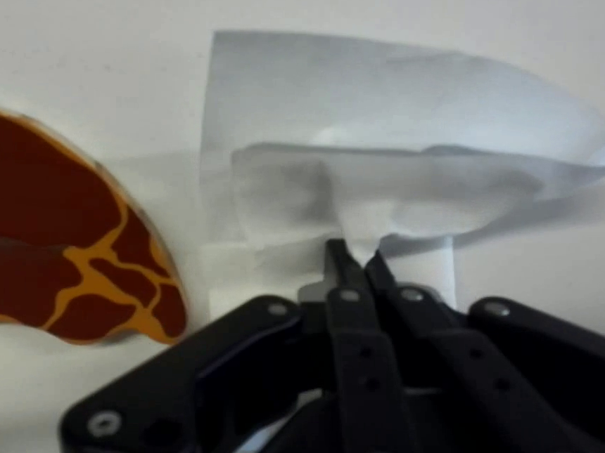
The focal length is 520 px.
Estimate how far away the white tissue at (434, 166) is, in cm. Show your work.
Actual span ~ 13.1 cm
Opposite edges: (202, 147), (595, 180)
Span in pixels = sqrt((595 - 202)**2 + (180 - 147)**2) = 394 px
Distance from the camera = focal length * actual span / span in pixels = 520 * 13.1 / 394 = 17.3 cm
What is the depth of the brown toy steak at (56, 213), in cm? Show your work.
Actual span ~ 5.6 cm
Opposite edges: (38, 327), (68, 146)
Span in pixels = sqrt((68 - 38)**2 + (327 - 146)**2) = 183 px
Distance from the camera = focal length * actual span / span in pixels = 520 * 5.6 / 183 = 15.9 cm
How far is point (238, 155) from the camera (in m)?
0.160
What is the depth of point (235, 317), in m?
0.117
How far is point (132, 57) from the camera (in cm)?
15.5
